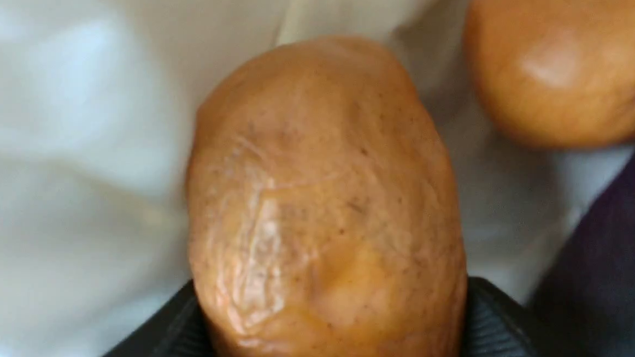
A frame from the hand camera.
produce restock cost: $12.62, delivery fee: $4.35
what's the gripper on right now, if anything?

A brownish-orange, potato-like object

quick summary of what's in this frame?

A close-up of a brownish-orange, potato-like object at the gripper, with a similar round one at the upper right, a pale wrinkled surface behind and something dark purple at the right edge.

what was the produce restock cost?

The produce restock cost was $12.62.

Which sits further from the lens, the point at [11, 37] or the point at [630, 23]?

point at [11, 37]

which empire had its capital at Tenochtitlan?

The Aztec Empire had its capital at Tenochtitlan.

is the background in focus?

No, it's blurry

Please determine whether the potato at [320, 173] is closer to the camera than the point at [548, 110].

Yep

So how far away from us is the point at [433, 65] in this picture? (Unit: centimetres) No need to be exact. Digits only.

14

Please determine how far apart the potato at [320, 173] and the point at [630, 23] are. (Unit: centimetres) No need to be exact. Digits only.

7

